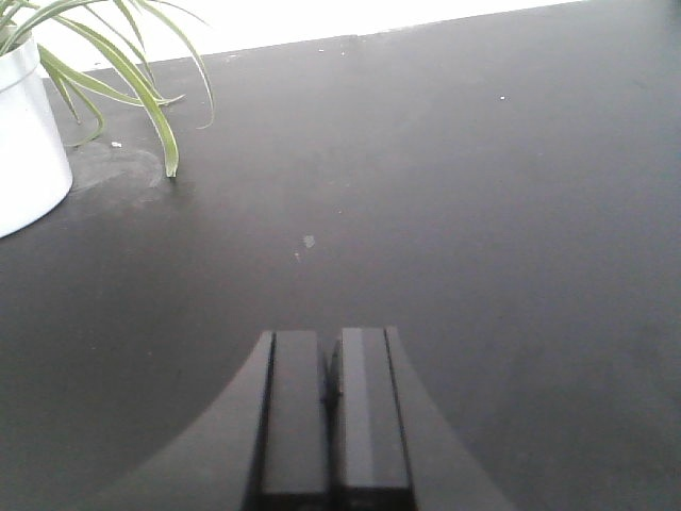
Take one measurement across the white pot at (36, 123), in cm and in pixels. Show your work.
Real size ~ 13.8 cm
Edges: (36, 47), (36, 219)
Size in pixels = 219 - 47 = 172 px
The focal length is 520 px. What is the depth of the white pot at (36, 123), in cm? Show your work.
Depth = focal length * real size / size in pixels = 520 * 13.8 / 172 = 41.7 cm
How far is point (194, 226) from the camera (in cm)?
40.9
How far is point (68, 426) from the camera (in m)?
0.269
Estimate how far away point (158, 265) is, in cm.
37.4
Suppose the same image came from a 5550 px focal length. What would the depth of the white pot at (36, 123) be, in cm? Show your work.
Depth = focal length * real size / size in pixels = 5550 * 13.8 / 172 = 445.3 cm
